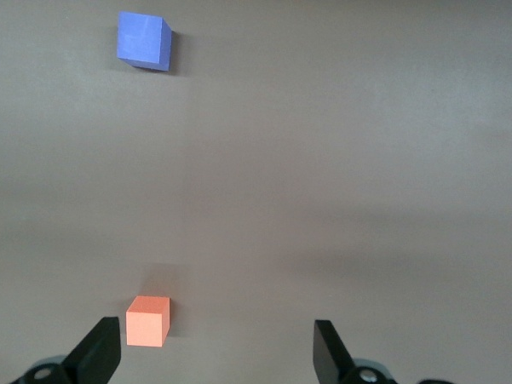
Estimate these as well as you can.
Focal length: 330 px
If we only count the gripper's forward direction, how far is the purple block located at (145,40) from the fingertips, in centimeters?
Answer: approximately 32.2 cm
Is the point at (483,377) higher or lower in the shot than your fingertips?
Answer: lower
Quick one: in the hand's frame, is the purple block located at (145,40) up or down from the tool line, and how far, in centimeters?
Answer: up 25.3 cm
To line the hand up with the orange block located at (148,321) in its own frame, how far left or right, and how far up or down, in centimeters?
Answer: left 14.1 cm, down 17.7 cm
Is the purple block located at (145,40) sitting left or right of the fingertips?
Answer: left
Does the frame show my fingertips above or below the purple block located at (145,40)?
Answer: below
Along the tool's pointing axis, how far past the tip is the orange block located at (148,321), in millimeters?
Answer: approximately 367 mm
